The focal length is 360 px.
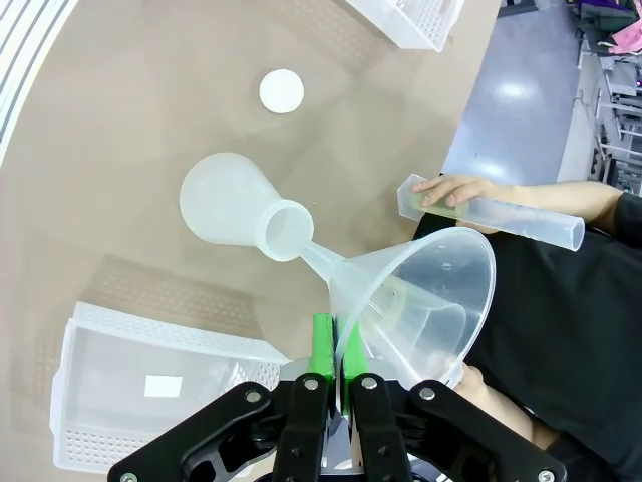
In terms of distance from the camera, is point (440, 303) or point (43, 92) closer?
point (440, 303)

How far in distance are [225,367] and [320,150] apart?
323 mm

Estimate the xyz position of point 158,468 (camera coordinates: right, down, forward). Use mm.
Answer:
(-39, 53, 69)

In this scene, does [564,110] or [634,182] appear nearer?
[564,110]

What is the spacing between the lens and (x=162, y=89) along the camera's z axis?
337mm

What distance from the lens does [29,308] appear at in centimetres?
30.8

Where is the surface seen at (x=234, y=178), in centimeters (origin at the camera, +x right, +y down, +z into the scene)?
(-8.6, -6.5, 34.1)

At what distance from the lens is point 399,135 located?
0.534 meters

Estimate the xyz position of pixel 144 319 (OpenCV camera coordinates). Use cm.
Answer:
(-21.0, 8.8, 38.7)

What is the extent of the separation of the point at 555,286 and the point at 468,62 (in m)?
0.425

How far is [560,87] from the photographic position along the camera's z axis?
8.746 feet

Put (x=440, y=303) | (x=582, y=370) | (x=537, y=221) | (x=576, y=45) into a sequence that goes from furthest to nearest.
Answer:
(x=576, y=45) > (x=582, y=370) > (x=537, y=221) > (x=440, y=303)

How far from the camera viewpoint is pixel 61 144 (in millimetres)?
293

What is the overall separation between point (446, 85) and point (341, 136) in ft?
0.803

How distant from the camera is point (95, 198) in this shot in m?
0.330

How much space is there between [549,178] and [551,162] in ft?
0.499

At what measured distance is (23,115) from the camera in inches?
10.20

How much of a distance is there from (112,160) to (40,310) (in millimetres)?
190

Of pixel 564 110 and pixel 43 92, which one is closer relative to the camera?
pixel 43 92

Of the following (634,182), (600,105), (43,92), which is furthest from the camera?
(634,182)

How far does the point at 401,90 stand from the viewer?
513 mm

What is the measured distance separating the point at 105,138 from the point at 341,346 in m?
0.336

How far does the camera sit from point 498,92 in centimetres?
208.3
